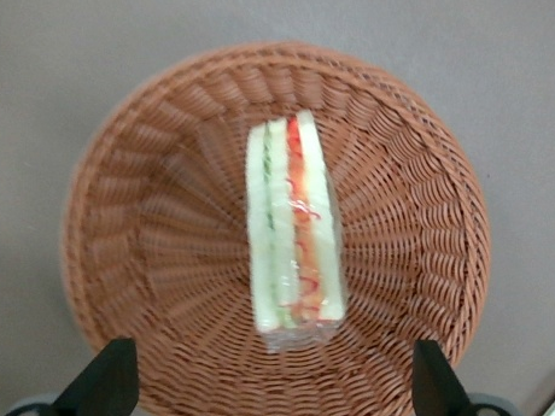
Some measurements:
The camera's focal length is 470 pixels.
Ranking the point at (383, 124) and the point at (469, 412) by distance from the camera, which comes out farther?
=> The point at (383, 124)
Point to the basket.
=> (167, 264)
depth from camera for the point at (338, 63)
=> About 294 millimetres
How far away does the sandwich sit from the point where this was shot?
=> About 268 millimetres
